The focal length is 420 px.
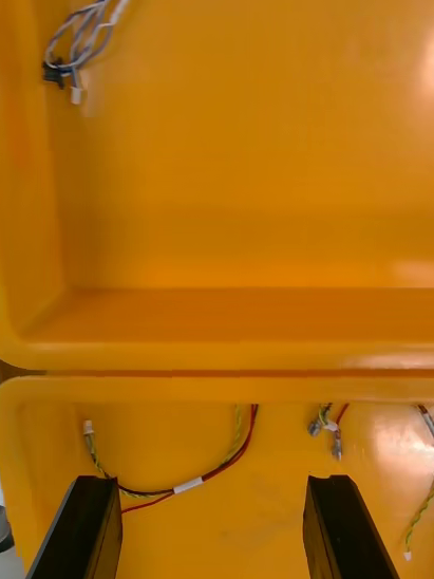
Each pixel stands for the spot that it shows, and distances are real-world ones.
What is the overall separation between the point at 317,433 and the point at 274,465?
0.135 ft

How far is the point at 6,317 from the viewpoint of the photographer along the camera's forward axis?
195 mm

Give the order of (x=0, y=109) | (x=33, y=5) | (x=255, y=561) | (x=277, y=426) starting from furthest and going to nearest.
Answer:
(x=255, y=561), (x=277, y=426), (x=33, y=5), (x=0, y=109)

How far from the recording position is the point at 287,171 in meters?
0.235

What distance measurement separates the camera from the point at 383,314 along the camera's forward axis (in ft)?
0.746

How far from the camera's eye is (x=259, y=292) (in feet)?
0.840

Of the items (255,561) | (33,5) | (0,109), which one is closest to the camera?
(0,109)

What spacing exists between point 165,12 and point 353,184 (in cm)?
13.5

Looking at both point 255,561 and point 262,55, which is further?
point 255,561

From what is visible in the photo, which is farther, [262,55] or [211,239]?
[211,239]

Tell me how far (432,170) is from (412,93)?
0.143ft

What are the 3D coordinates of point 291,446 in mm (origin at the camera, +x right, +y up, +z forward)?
(53, -110, 294)

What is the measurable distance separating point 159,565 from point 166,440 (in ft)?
0.402

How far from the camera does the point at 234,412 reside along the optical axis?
11.23 inches

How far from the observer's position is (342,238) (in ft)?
0.811

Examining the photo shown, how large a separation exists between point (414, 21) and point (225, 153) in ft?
0.379

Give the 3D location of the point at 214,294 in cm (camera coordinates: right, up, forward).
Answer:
(-0.1, -0.3, 25.5)

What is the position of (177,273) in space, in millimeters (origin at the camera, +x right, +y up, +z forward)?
(-24, 10, 255)

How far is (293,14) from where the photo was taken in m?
0.209

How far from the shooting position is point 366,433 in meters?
0.290

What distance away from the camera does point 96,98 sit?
0.223 meters

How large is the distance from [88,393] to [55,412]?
65 millimetres

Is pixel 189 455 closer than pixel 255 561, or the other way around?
pixel 189 455
